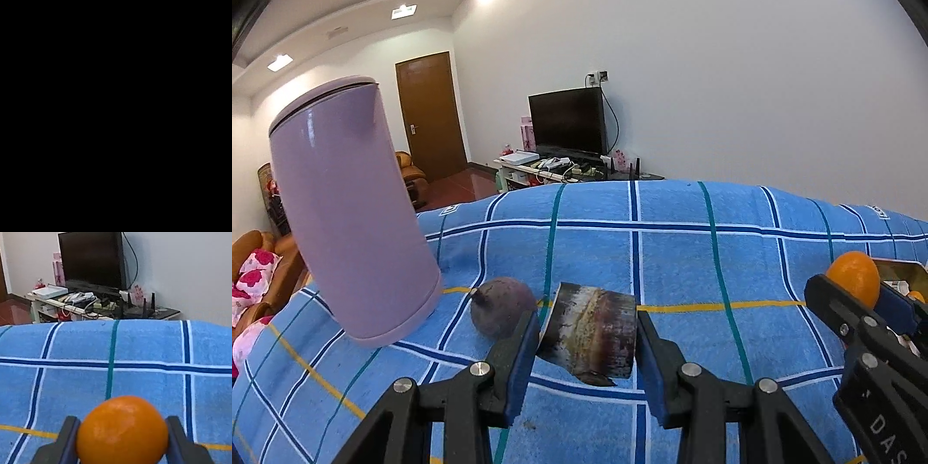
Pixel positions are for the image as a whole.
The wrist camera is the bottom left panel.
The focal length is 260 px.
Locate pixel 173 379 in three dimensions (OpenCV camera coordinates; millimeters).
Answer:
(56, 31, 246)

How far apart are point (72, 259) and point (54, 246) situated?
643 millimetres

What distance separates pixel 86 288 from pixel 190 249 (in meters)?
0.928

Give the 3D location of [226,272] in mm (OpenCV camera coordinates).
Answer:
(573, -397, 1218)

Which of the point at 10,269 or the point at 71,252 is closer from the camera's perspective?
the point at 71,252

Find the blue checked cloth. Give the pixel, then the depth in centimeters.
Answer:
[149,390], 24.5 centimeters

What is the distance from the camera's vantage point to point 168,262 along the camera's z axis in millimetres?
1495

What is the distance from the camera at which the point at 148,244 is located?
1.562 metres

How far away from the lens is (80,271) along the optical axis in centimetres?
199.3

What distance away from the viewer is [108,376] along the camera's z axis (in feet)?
0.851

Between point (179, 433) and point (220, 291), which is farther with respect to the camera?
point (220, 291)

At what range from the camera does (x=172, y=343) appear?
0.263 metres

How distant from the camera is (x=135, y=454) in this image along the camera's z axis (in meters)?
0.091

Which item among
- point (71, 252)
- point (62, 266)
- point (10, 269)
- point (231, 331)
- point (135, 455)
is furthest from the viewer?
point (10, 269)

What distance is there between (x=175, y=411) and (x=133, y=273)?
163.5 cm

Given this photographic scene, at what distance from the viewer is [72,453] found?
92 millimetres

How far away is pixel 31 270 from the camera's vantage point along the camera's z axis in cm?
318.6

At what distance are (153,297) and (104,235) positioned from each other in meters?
0.571
